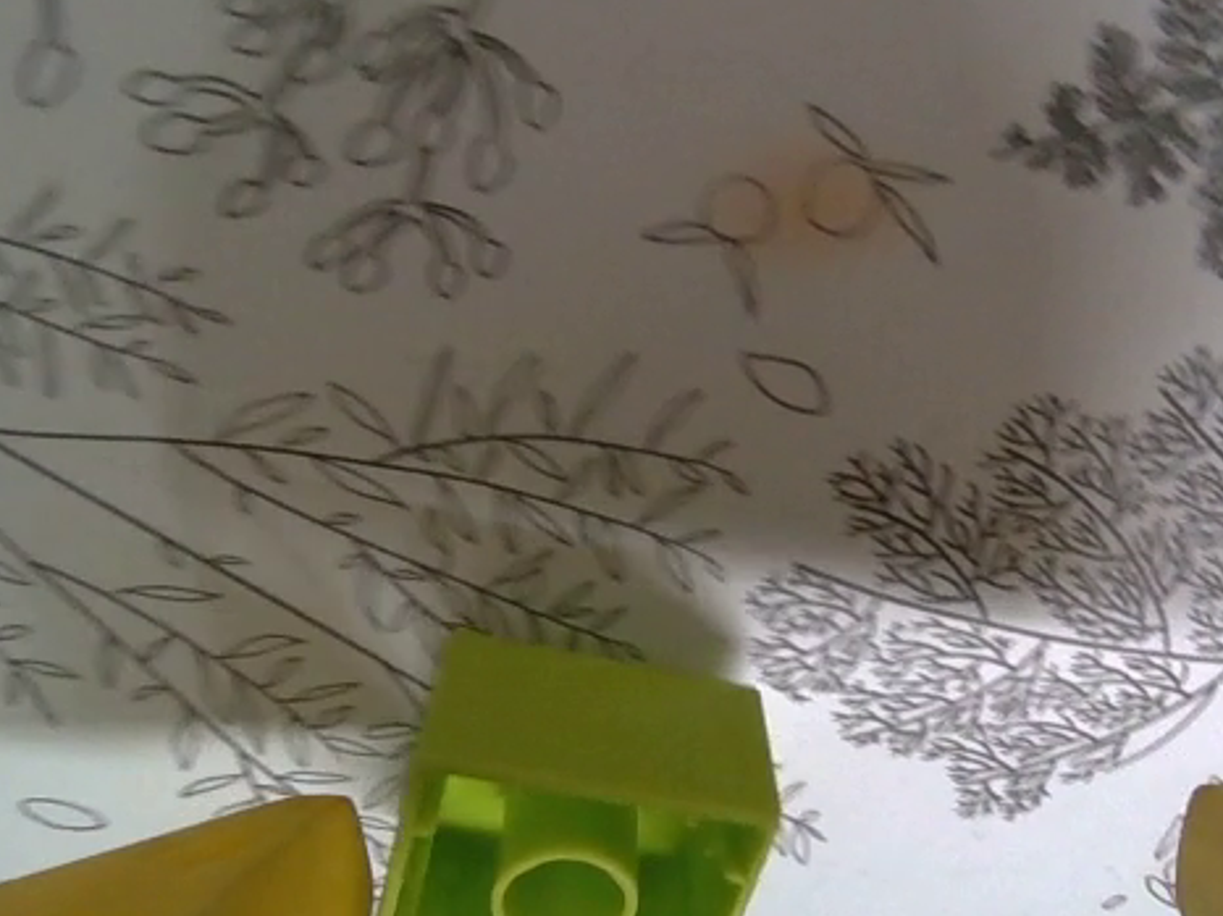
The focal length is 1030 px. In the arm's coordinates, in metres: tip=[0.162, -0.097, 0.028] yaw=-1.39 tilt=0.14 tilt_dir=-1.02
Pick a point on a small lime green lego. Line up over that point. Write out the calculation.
Small lime green lego: pixel (576, 841)
Going straight down, the gripper lands at: (772, 826)
Error right in the picture: about -0.018 m
Error up in the picture: about 0.001 m
Picture right, in the arm's axes = (cos(yaw), sin(yaw)) = (cos(-1.39), sin(-1.39)) = (0.180, -0.984)
Picture up, in the arm's axes = (-sin(yaw), cos(yaw)) = (0.984, 0.180)
Move = error right * picture right + error up * picture up = -0.018 * (0.180, -0.984) + 0.001 * (0.984, 0.180) = (-0.002, 0.018) m
New position = tip + move = (0.162, -0.097) + (-0.002, 0.018) = (0.160, -0.079) m
Length of the move = sqrt((-0.002)^2 + 0.018^2) = 0.018 m
Lined up before the move (within 0.02 m)? 0.018 < 0.02, so yes
